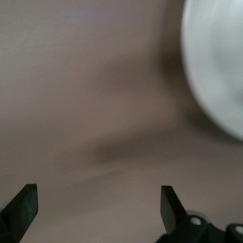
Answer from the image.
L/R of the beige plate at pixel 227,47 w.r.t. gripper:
right
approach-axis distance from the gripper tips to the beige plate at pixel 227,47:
2.6 centimeters
